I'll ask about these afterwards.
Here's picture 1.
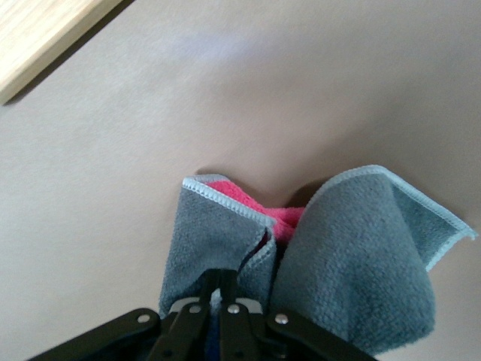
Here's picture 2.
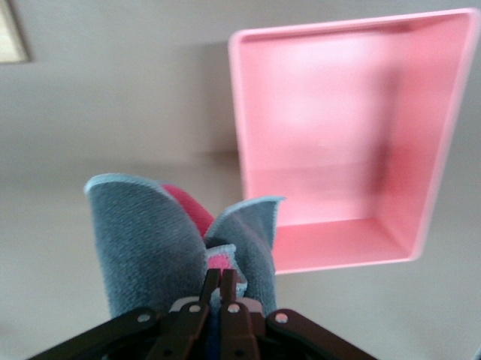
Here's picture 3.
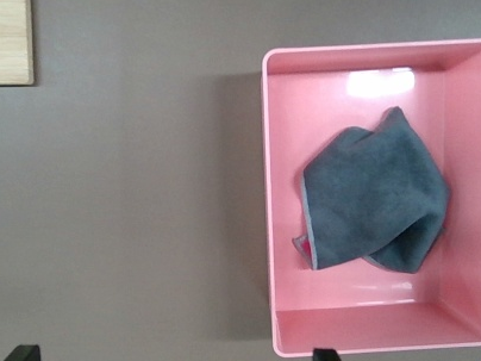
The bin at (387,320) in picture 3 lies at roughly 55.9 centimetres from the camera.
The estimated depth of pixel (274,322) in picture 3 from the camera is 49.0 centimetres.
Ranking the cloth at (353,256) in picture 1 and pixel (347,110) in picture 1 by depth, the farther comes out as pixel (347,110) in picture 1.
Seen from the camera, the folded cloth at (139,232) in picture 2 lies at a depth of 16.1 centimetres.
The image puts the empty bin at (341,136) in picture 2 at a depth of 43.6 centimetres.
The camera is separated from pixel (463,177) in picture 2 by 48.0 centimetres.
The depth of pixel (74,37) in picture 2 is 36.1 centimetres.
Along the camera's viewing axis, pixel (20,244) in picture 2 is 50.2 centimetres out.
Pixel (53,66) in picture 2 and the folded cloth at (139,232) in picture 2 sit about 33.6 centimetres from each other.
